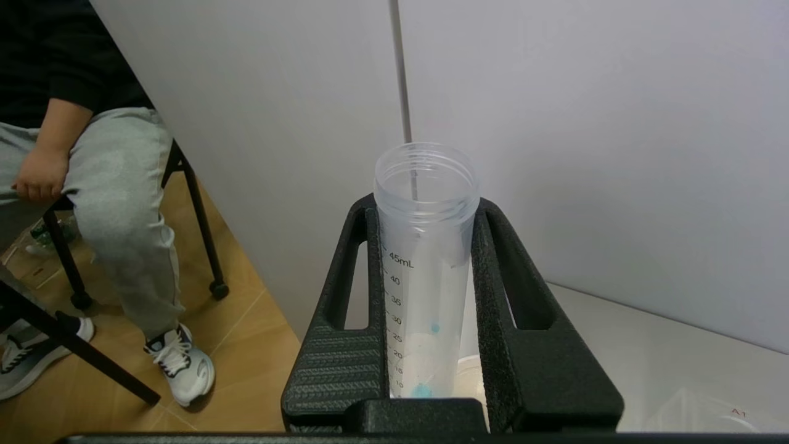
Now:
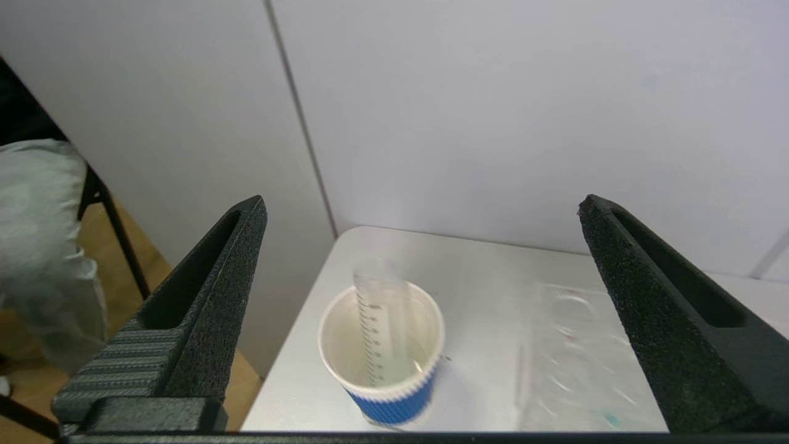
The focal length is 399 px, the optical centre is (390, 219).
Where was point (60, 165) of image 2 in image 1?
[150, 134]
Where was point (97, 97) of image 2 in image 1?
[195, 85]
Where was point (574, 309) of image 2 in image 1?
[716, 408]
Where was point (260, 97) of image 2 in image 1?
[365, 108]
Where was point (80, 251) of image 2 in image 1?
[161, 220]
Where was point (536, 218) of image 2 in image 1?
[674, 284]
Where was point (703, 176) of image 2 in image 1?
out of view
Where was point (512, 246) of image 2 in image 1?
[632, 307]
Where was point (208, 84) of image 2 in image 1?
[309, 87]
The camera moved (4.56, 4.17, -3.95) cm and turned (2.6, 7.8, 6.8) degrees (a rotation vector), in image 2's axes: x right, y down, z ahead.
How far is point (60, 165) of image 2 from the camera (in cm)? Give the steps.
Same point in image 1: (150, 134)
Lens distortion: small
Corrected for the turn = (150, 134) rotated by (-2.6, -7.8, -6.8) degrees = (63, 180)
Shift in y = 180 - 165 = 15 px
Pixels from centre = 180 - 219 = -39 px
Depth = (focal length · move down - pixels from centre · move ahead) / shift = (399 · 4.17 - (-39) · (-3.95)) / 15 = (1663.83 - 154.05) / 15 = 1509.78 / 15 = 100.7 cm
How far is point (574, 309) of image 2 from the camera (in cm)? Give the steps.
Same point in image 1: (716, 408)
Lens distortion: small
Corrected for the turn = (716, 408) rotated by (-2.6, -7.8, -6.8) degrees = (658, 377)
Shift in x = 658 - 574 = 84 px
Pixels from centre = 658 - 390 = 268 px
Depth = (focal length · move right - pixels from centre · move ahead) / shift = (399 · 4.56 - 268 · (-3.95)) / 84 = (1819.44 - (-1058.6)) / 84 = 2878.04 / 84 = 34.3 cm
